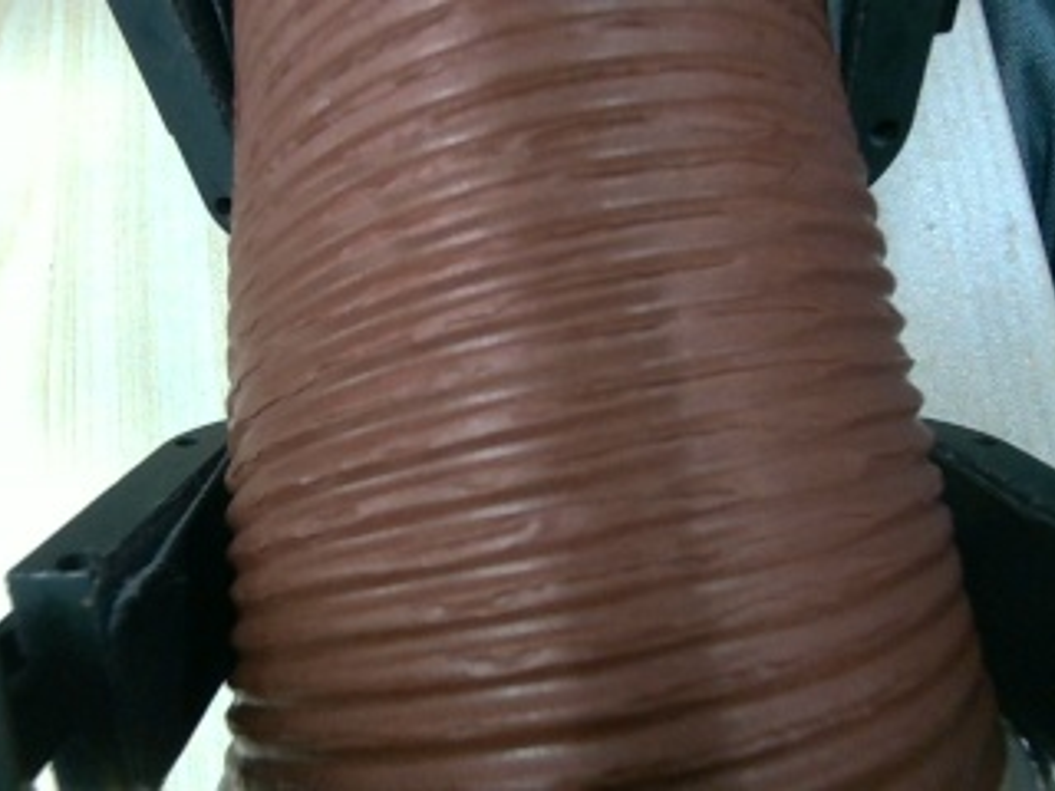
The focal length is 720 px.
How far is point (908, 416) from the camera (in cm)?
6.4
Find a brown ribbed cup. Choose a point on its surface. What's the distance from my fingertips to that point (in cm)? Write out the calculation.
Where the fingertips would meet: at (575, 444), depth ≈ 11.4 cm
Brown ribbed cup: at (595, 555), depth ≈ 5.1 cm
Forward = object depth - fingertip depth = 5.1 - 11.4 = -6.3 cm
Right of the fingertips ≈ -0.4 cm
Down from the fingertips ≈ 0.4 cm
Total distance = sqrt(forward^2 + right^2 + down^2) = sqrt((-6.3)^2 + (-0.4)^2 + 0.4^2) = 6.3 cm
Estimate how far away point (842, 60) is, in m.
0.08
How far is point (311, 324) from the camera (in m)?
0.06
